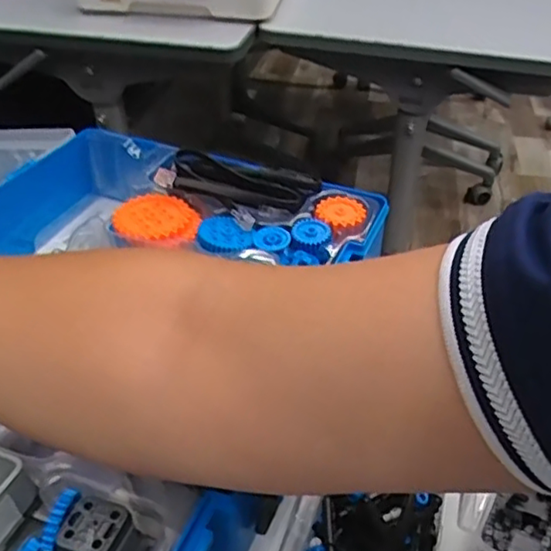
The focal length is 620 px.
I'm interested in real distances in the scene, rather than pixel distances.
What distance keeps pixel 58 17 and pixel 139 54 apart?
0.519 ft

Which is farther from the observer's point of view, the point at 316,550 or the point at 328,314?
the point at 316,550

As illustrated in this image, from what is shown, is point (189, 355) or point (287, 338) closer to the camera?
point (287, 338)

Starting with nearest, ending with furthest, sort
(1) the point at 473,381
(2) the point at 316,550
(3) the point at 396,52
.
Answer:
(1) the point at 473,381 → (2) the point at 316,550 → (3) the point at 396,52

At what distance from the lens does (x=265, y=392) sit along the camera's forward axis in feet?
0.674

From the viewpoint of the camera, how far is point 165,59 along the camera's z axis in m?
0.884

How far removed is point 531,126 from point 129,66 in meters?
1.430

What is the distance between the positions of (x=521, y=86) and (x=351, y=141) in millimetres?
894

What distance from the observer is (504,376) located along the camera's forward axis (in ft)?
0.550

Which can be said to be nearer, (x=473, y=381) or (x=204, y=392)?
(x=473, y=381)

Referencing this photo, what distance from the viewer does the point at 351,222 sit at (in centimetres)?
42.3

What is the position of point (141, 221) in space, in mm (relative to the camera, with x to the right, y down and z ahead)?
(-88, -36, 424)

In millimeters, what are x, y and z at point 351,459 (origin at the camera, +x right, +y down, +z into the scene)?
(25, 61, 202)

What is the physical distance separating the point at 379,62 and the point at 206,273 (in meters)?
0.722

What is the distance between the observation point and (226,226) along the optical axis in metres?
0.419

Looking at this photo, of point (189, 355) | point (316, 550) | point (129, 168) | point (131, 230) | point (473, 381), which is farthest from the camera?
point (129, 168)

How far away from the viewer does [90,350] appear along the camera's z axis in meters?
0.243

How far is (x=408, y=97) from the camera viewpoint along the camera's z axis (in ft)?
3.087

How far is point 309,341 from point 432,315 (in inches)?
1.62

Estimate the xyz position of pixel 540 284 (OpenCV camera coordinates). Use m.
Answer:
(0.070, 0.002, 0.156)

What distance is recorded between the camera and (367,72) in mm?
920

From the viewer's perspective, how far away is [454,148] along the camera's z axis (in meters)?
1.675

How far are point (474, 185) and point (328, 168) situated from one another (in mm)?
466
